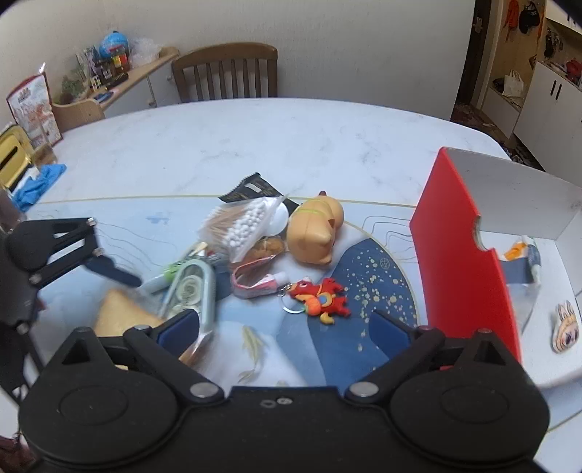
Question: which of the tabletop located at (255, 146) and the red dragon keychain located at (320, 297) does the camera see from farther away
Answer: tabletop

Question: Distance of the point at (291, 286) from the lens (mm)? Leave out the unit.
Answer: 243

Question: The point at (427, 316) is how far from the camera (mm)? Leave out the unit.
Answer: 225

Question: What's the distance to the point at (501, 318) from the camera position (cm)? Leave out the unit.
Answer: 11.7

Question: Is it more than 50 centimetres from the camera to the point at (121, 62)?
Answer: Yes.

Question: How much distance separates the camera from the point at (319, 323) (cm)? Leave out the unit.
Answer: 22.9

